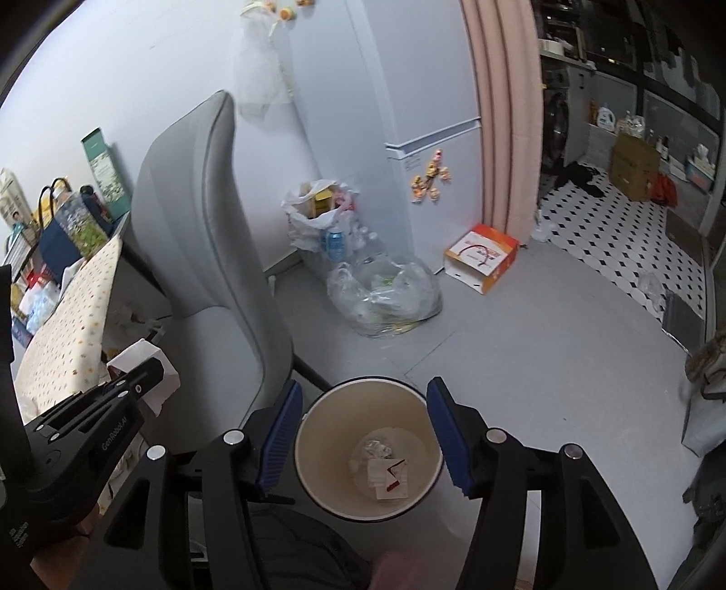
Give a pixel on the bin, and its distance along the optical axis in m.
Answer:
(409,404), 0.477 m

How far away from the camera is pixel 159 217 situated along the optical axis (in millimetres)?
499

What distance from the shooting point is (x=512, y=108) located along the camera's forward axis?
0.640 m

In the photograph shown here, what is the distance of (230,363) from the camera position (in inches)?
20.51

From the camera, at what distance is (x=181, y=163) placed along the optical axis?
41.6 centimetres

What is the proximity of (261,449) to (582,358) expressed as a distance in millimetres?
1046

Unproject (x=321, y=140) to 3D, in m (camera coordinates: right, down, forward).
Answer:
(-0.155, -0.649, 0.910)

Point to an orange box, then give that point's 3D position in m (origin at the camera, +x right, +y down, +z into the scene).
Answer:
[481,259], at (0.454, -0.198, 0.987)

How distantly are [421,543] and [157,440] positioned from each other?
0.707 m

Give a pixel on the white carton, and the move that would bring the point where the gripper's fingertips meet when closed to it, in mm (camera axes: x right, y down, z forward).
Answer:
(141,359), offset (-166, -1, 28)

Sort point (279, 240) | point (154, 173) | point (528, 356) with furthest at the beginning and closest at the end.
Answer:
point (279, 240) > point (528, 356) > point (154, 173)

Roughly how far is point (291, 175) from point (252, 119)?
319mm

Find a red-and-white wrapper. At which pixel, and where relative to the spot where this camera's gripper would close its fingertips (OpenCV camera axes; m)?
(390, 477), offset (0.061, 0.330, 0.408)

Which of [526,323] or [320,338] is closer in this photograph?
[526,323]

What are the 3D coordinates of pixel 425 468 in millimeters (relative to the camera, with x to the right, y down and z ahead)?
(136, 342, 528)

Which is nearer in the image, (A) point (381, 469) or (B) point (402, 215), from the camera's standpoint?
(A) point (381, 469)

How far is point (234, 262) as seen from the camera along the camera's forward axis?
346 mm

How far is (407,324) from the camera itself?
974mm

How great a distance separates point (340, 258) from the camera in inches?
38.13

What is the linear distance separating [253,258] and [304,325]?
748 millimetres

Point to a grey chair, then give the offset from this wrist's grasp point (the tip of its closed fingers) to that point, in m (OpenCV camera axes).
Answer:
[209,254], offset (-0.205, -0.111, 0.196)

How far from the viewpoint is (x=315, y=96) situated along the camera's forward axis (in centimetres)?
73.6

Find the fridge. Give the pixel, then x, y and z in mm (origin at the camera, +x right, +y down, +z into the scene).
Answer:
[422, 136], at (175, -509, 687)
